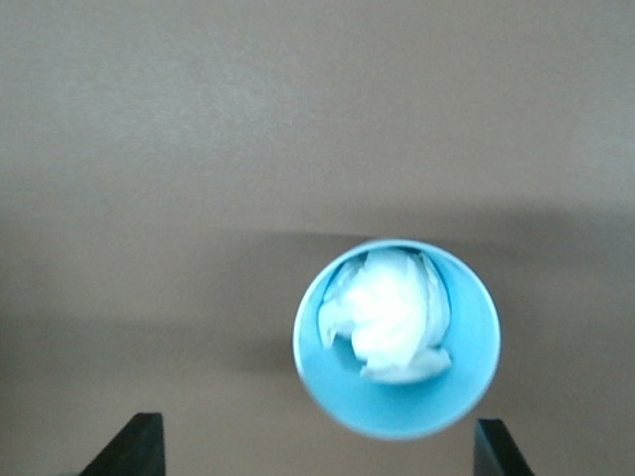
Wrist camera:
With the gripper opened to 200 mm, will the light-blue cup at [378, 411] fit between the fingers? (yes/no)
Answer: Yes.
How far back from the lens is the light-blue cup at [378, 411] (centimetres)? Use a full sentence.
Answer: The camera sees the light-blue cup at [378, 411] at a depth of 21.7 cm.
